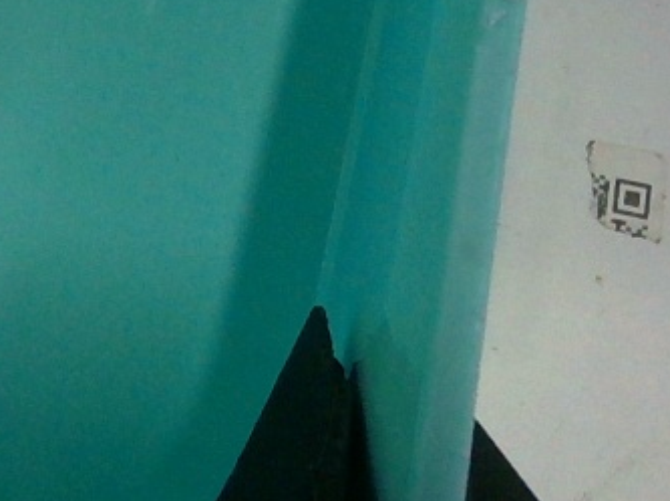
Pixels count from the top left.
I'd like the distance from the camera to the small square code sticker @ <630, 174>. 17.5 cm
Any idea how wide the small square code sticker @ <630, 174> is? 1.6 cm
